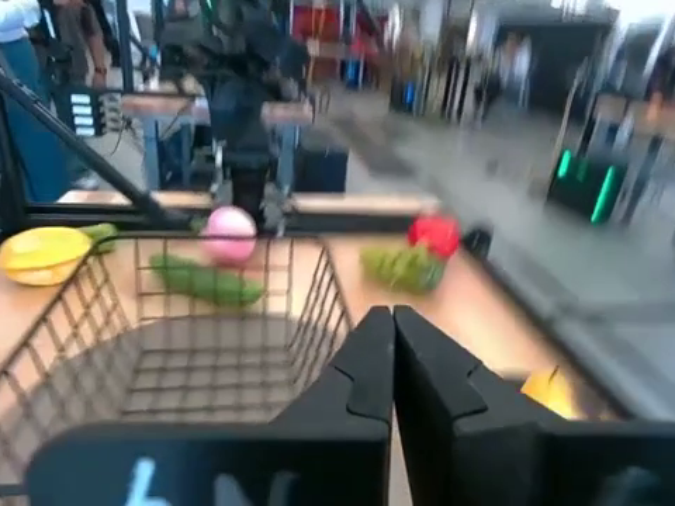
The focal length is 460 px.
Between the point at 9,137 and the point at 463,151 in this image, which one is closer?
the point at 9,137

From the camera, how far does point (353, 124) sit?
5.654m

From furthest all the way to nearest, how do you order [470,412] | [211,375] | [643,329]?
1. [643,329]
2. [211,375]
3. [470,412]

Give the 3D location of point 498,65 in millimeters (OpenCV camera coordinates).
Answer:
(1795, -2094, 4970)

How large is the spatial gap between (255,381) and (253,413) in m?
0.044

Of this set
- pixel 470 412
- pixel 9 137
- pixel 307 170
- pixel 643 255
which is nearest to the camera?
pixel 470 412

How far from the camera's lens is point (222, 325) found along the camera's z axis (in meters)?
0.539

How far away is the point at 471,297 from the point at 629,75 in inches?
164.14

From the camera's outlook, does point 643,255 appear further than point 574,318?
Yes

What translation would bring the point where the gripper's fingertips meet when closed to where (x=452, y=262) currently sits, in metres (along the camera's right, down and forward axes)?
(0.177, -0.003, 0.637)

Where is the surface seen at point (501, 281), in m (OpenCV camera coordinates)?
(0.245, 0.043, 0.672)

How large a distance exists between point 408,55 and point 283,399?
5.758m

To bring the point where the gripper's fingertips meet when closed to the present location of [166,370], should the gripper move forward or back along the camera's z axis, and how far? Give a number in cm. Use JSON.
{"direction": "forward", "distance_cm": 35.6}

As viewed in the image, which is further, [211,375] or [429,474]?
[211,375]

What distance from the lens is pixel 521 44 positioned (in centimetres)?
467.4

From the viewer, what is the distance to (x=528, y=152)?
507.1 cm

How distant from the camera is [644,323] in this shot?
2256 mm

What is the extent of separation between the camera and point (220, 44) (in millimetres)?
506

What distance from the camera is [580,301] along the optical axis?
7.916ft

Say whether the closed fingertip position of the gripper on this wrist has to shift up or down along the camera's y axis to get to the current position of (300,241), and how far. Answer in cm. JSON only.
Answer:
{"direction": "up", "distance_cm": 3.8}

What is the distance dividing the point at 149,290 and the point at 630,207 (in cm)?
432.9

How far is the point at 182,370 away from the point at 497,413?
0.457m

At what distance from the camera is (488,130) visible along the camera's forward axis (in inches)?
209.67

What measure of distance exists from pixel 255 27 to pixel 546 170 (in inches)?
193.48

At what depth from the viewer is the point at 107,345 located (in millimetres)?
490

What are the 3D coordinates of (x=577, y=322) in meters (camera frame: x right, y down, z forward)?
(1.188, 0.344, 2.213)

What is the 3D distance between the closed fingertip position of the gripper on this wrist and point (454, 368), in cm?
3.7
